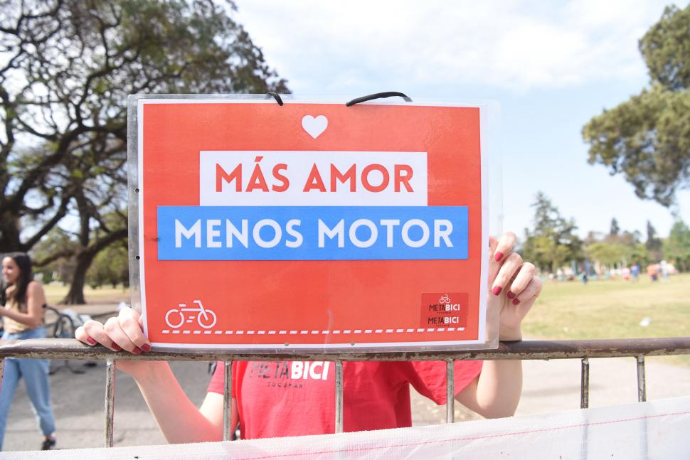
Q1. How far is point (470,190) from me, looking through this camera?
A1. Roughly 74.0 cm

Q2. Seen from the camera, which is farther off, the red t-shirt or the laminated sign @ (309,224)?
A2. The red t-shirt

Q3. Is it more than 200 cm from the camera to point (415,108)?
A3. No

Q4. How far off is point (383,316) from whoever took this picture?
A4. Roughly 72.6 cm

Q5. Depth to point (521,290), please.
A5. Roughly 75.1 cm

